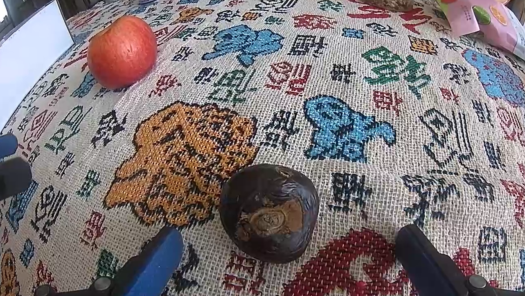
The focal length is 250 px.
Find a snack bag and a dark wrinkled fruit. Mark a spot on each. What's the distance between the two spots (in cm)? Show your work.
Snack bag: pixel (469, 11), depth ≈ 20.3 cm
Dark wrinkled fruit: pixel (269, 203), depth ≈ 9.2 cm
Gap across the image ≈ 29.0 cm
Depth gap = 20.3 − 9.2 = 11.1 cm
Total distance = √(gap across the image² + depth gap²) = √(29.0² + 11.1²) = 31.1 cm
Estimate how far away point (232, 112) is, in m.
0.159
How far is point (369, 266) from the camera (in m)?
0.100
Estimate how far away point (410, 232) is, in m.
0.094
